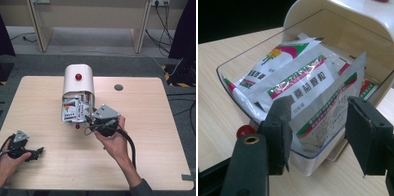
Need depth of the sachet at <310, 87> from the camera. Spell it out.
One hundred forty-eight millimetres.
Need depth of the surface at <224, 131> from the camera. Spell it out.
Two hundred eighty-four millimetres.
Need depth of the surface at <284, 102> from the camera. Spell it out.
Ninety millimetres.
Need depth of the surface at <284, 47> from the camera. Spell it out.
One hundred eighty-five millimetres.
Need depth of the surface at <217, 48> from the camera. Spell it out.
Four hundred forty-two millimetres.
